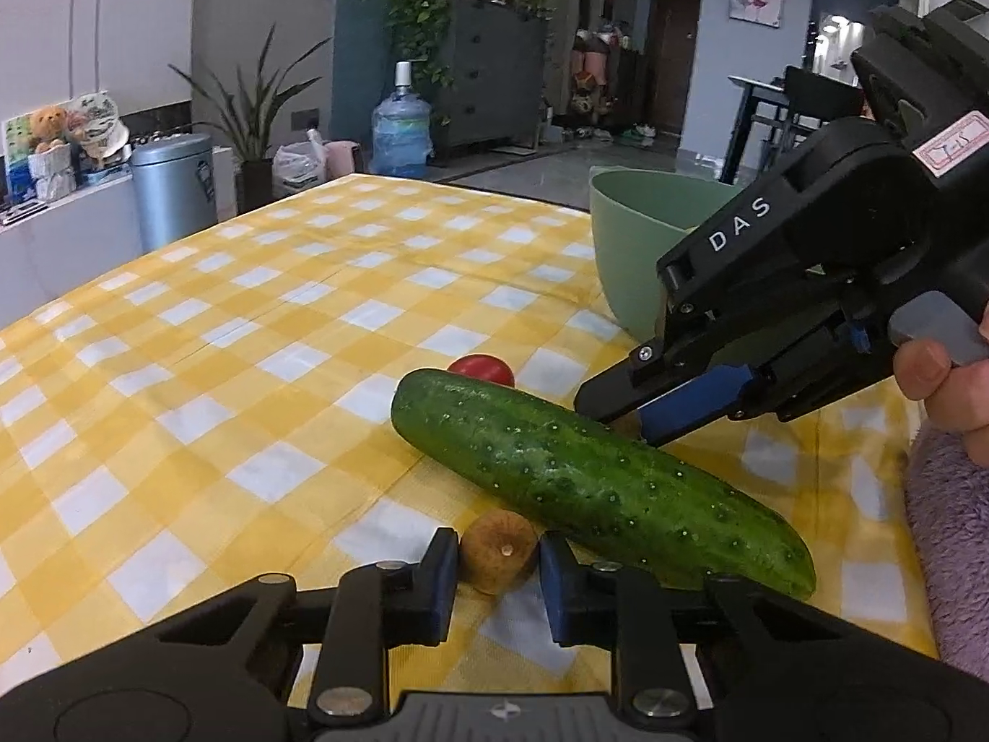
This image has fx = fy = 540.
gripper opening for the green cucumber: 35 mm
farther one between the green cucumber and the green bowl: the green bowl
